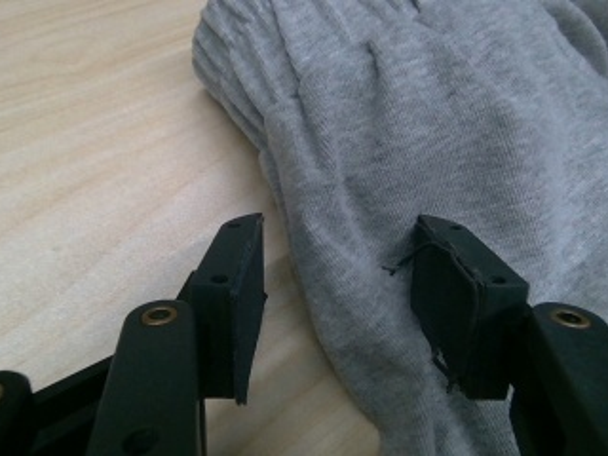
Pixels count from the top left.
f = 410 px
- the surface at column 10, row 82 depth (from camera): 129 millimeters
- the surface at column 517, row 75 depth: 110 millimeters
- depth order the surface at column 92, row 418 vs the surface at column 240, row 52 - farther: The surface at column 240, row 52
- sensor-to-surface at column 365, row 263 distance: 94 millimeters
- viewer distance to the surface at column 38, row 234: 110 millimeters
